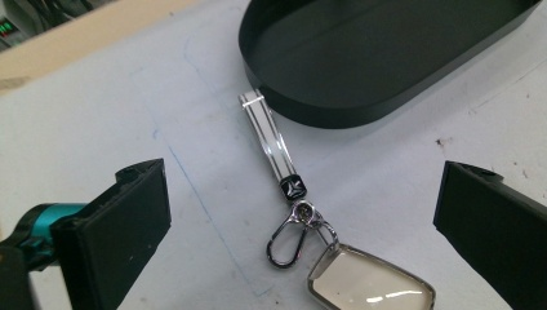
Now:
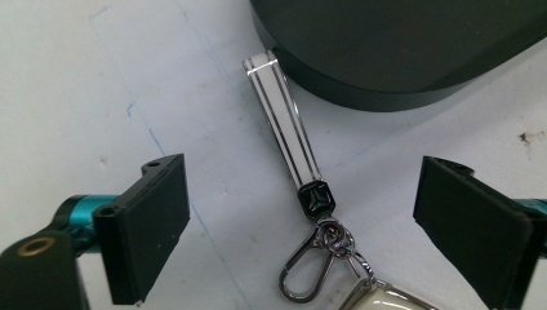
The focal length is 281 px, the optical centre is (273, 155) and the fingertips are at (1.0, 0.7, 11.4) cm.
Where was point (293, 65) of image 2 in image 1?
[274, 98]
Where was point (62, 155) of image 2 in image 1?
[101, 168]
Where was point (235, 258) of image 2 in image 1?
[232, 238]
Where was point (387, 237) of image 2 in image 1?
[348, 216]
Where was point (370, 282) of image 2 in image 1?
[335, 244]
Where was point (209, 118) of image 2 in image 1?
[214, 137]
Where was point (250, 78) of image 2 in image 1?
[245, 109]
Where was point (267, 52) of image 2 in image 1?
[255, 90]
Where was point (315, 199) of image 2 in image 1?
[292, 188]
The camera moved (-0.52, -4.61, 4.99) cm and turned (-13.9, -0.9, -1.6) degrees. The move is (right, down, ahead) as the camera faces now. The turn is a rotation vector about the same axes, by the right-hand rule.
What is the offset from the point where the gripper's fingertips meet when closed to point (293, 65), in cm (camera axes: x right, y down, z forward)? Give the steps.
Same point in image 1: (274, 98)
Lens distortion: small
Without the rotation = (274, 98) rotated by (13.9, 0.9, 1.6) degrees = (281, 22)
Shift in y = 22 - 65 = -43 px
Pixels from centre = 22 - 155 = -133 px
Depth = (focal length * move down - pixels from centre * move ahead) / shift = (281 * (-4.61) - (-133) * 4.99) / (-43) = (-1295.41 - (-663.67)) / (-43) = -631.74 / (-43) = 14.7 cm
Right of the camera = (x - centre x) * depth / focal length = (293 - 273) * 14.7 / 281 = 1.0 cm
Down from the camera = (y - centre y) * depth / focal length = (65 - 155) * 14.7 / 281 = -4.7 cm
From the fingertips = (right, down, depth) - fingertips = (1.0, -4.7, 14.7) - (1.0, 0.7, 11.4) = (0.0, -5.4, 3.3) cm
Is that point where the fingertips would close? no
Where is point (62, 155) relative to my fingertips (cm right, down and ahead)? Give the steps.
Same point in image 1: (101, 168)
Lens distortion: small
Without the rotation = (101, 168) rotated by (13.9, 0.9, 1.6) degrees = (104, 94)
Shift in y = 94 - 155 = -61 px
Pixels from centre = 94 - 155 = -61 px
Depth = (focal length * move down - pixels from centre * move ahead) / shift = (281 * (-4.61) - (-61) * 4.99) / (-61) = (-1295.41 - (-304.39)) / (-61) = -991.02 / (-61) = 16.2 cm
Right of the camera: about -12.3 cm
Down from the camera: about 0.0 cm
From the fingertips = (right, down, depth) - fingertips = (-12.3, 0.0, 16.2) - (1.0, 0.7, 11.4) = (-13.3, -0.7, 4.8) cm
Is that point where the fingertips would close? no
